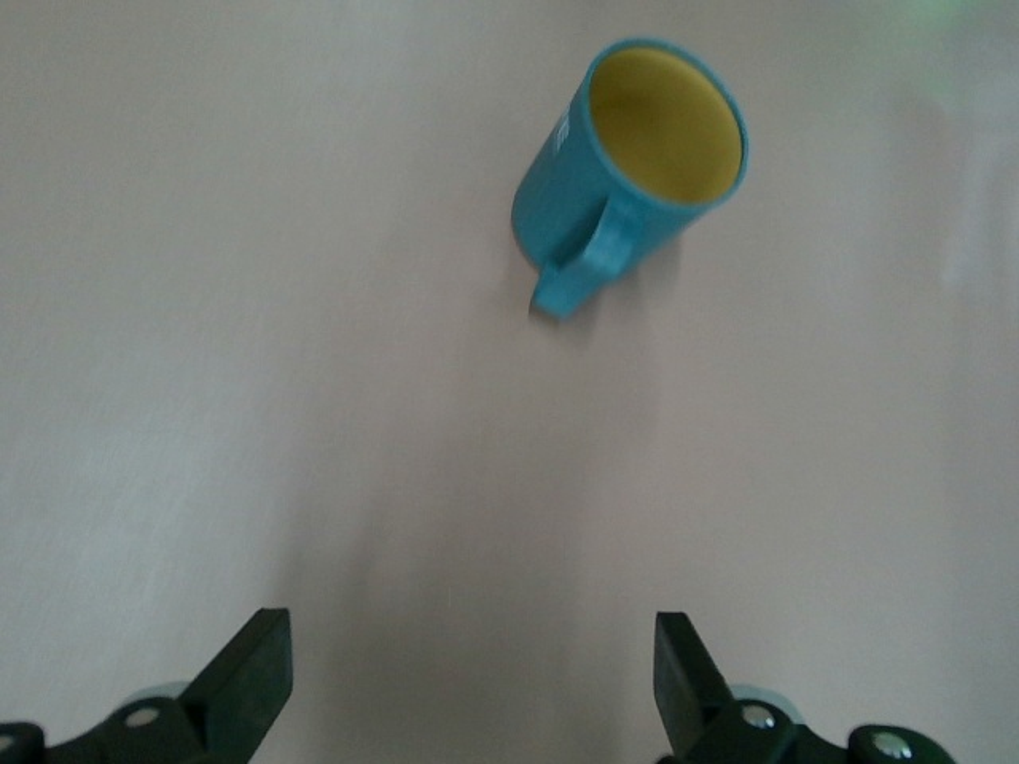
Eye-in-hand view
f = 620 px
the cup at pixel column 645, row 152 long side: 0.115 m
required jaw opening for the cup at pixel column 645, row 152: 0.069 m
